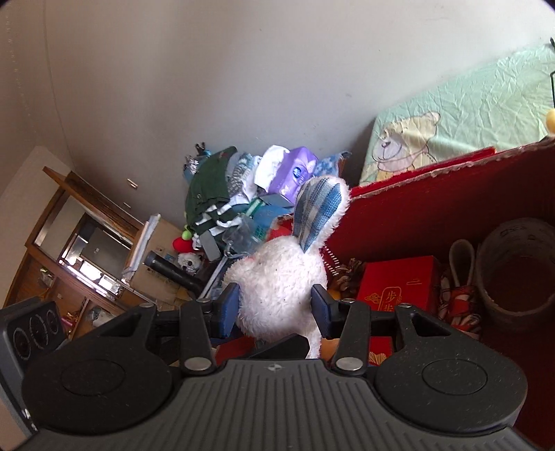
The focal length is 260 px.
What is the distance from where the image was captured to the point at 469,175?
0.132 metres

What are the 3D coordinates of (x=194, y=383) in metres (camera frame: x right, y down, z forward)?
(-0.019, 0.036, 0.050)

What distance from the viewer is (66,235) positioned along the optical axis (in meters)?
3.139

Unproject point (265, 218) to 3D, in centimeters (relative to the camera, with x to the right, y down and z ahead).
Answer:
(-2.5, -1.7, 60.9)

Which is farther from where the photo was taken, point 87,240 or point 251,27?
point 87,240

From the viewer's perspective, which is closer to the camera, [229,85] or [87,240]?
[229,85]

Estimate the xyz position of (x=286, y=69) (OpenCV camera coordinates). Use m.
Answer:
(0.024, -0.365, 0.526)

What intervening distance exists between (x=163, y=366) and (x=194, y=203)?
0.673 m

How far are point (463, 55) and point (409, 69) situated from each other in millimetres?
127

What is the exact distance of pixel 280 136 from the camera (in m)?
0.726

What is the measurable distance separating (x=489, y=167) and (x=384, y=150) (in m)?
0.333

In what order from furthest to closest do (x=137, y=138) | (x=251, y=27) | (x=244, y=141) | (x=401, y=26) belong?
(x=137, y=138) > (x=244, y=141) > (x=251, y=27) > (x=401, y=26)

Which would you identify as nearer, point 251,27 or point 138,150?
point 251,27

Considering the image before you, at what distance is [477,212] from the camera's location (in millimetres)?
150

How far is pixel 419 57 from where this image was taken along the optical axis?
371 millimetres

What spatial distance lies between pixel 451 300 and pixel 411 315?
12.7 cm

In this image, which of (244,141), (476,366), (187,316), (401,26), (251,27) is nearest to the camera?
(476,366)

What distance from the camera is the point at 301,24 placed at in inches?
16.22

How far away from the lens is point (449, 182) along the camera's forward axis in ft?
0.478

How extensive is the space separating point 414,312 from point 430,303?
137 mm

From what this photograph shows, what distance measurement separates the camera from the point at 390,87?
46.1 centimetres

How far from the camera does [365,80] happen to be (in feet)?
1.559

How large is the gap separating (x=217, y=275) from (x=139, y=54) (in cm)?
72.9
